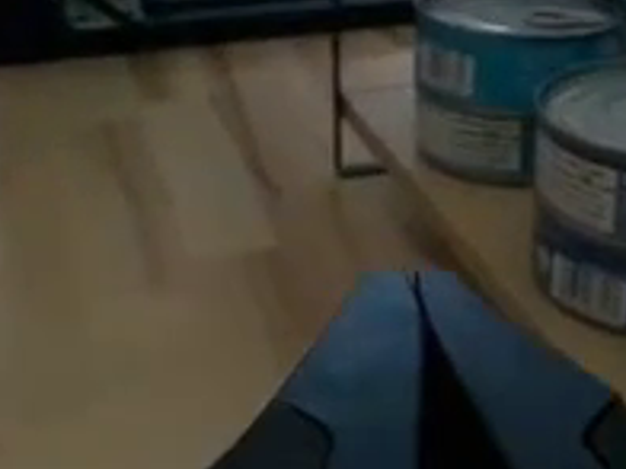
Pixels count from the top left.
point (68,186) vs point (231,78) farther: Point (231,78)
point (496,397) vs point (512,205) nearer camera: Point (496,397)
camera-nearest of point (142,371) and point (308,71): Point (142,371)
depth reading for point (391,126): 49.1 centimetres
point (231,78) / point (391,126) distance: 23.1 centimetres
